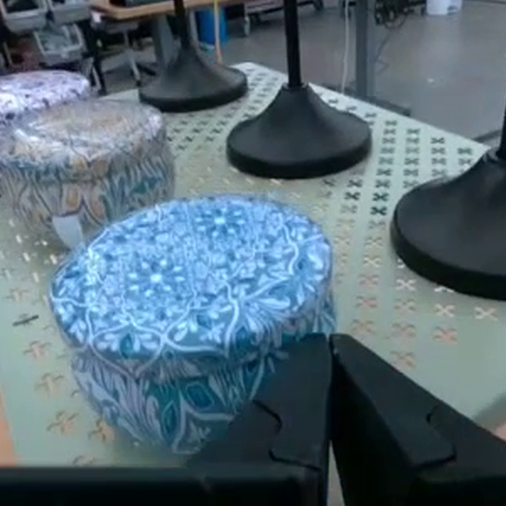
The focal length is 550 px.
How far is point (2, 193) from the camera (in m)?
0.244
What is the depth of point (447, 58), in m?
3.773
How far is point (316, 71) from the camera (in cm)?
355.6
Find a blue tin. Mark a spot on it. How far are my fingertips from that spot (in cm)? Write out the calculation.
Where the fingertips would meet: at (323, 355), depth ~ 10.9 cm
Blue tin: at (193, 317), depth ~ 9.9 cm
Forward = object depth - fingertip depth = 9.9 - 10.9 = -1.0 cm
Right of the fingertips ~ -2.4 cm
Down from the fingertips ~ -0.9 cm
Total distance = sqrt(forward**2 + right**2 + down**2) = sqrt((-1.0)**2 + (-2.4)**2 + (-0.9)**2) = 2.8 cm
